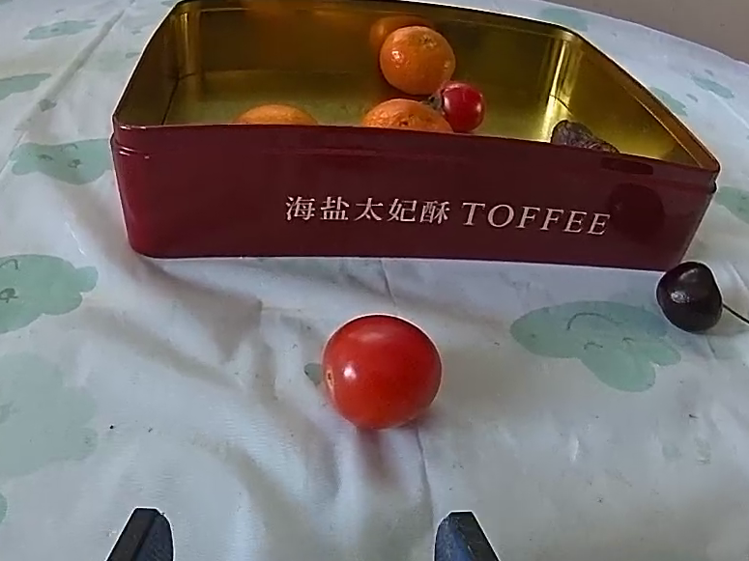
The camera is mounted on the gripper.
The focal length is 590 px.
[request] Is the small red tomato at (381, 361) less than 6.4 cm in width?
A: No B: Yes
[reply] B
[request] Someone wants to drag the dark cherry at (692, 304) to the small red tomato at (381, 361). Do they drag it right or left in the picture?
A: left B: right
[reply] A
